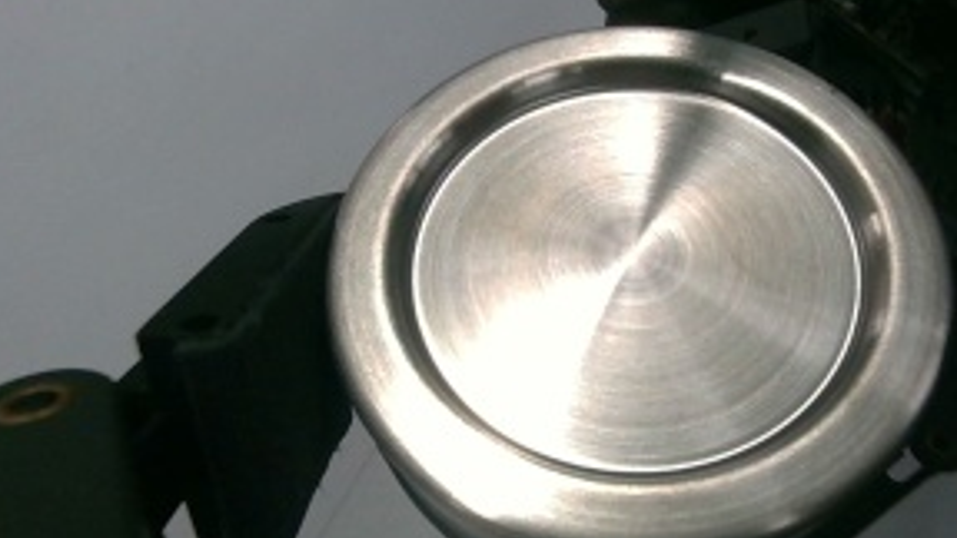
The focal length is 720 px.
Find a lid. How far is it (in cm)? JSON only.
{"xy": [636, 264], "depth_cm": 8.8}
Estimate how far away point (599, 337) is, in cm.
8.4
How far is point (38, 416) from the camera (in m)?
0.067
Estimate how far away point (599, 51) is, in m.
0.098
